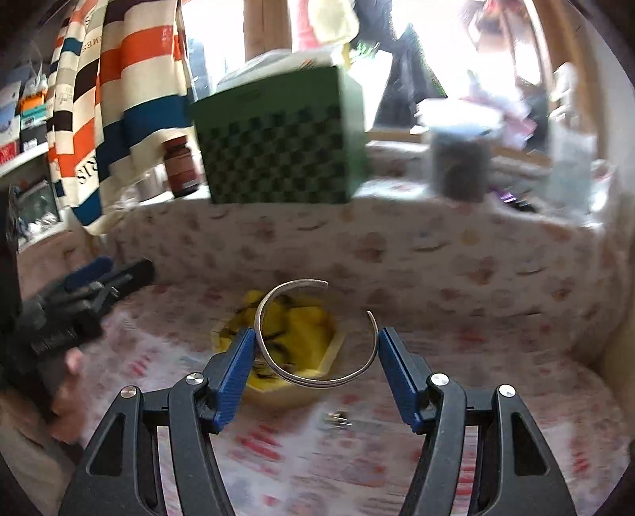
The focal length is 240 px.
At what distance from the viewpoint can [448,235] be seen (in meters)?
0.222

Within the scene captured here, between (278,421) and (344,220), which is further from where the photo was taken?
(344,220)

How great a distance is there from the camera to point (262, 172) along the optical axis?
0.230 m

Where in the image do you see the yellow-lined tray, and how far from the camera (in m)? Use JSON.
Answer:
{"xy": [294, 337], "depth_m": 0.245}

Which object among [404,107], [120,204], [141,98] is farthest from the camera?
[404,107]

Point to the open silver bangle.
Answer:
(314,349)

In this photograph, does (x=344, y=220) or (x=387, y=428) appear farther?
(x=344, y=220)

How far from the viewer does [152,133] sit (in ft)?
0.927

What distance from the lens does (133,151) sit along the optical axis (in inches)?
10.87

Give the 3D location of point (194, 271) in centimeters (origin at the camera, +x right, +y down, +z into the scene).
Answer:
(-22.2, 0.6, 40.1)

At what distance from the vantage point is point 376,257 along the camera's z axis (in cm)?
26.6

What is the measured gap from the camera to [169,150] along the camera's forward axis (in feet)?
1.039

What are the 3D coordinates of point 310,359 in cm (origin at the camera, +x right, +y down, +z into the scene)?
(-0.6, 8.5, 21.4)

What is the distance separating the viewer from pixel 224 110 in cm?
20.0

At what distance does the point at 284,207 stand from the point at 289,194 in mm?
37

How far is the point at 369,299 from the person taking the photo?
300 millimetres

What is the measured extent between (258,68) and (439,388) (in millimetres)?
311

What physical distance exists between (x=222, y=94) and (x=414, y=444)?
36.8cm

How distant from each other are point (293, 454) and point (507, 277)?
0.916 feet
